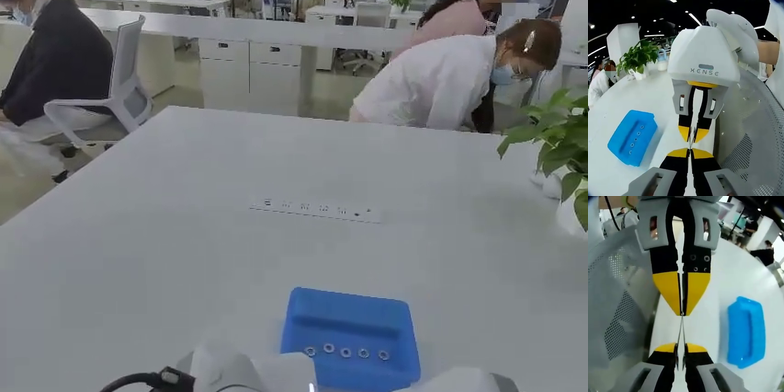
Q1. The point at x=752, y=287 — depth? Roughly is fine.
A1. 312 millimetres

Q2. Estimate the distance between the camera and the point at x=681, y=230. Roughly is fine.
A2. 455 millimetres

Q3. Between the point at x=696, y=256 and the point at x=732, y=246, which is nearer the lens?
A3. The point at x=696, y=256

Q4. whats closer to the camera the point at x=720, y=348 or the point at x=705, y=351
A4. The point at x=705, y=351

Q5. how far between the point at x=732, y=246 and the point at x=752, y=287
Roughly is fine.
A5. 368 millimetres

